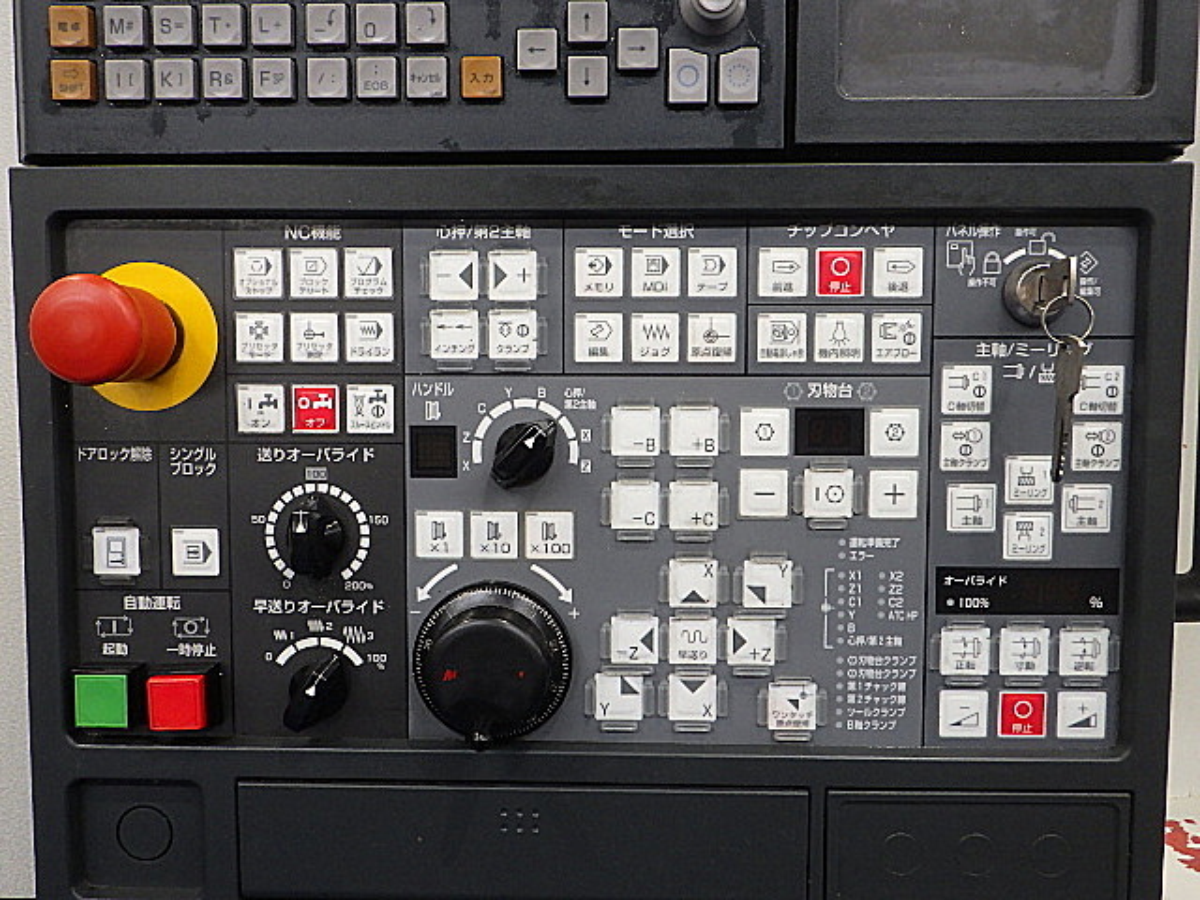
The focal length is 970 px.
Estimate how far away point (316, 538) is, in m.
0.372
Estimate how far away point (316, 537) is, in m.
0.372
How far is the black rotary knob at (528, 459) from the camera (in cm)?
37.8
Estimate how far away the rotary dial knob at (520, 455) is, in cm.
37.8
